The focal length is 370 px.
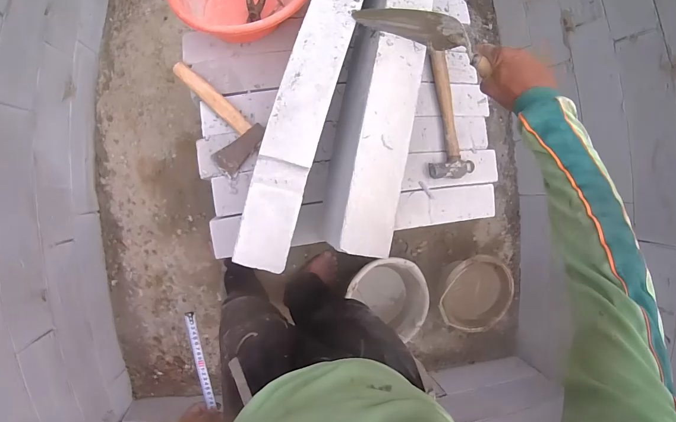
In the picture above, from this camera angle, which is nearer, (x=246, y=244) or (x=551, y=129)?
(x=551, y=129)

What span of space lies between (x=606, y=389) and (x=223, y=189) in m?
0.636

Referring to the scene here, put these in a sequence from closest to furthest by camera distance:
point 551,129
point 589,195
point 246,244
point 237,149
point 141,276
point 589,195
point 551,129
point 246,244
point 237,149
point 141,276

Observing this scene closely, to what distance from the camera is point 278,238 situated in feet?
1.566

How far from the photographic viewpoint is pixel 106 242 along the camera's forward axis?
1105 mm

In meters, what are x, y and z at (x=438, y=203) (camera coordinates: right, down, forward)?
(0.205, -0.017, 0.733)

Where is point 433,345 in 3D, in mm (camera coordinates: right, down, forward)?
(376, 522, 1335)

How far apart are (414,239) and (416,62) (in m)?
0.888

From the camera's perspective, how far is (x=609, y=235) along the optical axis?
0.962ft

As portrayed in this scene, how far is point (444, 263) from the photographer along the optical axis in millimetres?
1342

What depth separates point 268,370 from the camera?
514mm

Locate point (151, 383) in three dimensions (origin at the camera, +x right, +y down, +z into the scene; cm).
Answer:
(-72.0, 62.7, 114.2)

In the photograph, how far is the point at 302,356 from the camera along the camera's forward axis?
53.5 cm

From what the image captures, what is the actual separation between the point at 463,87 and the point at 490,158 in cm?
16.6

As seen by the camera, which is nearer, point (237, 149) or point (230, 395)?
point (230, 395)

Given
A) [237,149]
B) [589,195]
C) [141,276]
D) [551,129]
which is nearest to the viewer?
[589,195]

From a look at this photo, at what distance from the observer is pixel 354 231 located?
498 mm

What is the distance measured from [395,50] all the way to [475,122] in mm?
327

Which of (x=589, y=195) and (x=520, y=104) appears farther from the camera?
(x=520, y=104)

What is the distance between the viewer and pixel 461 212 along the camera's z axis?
2.452 feet

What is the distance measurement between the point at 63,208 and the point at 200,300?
56.5 cm

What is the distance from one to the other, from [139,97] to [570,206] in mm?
1297

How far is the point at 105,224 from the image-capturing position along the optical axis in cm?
110.5
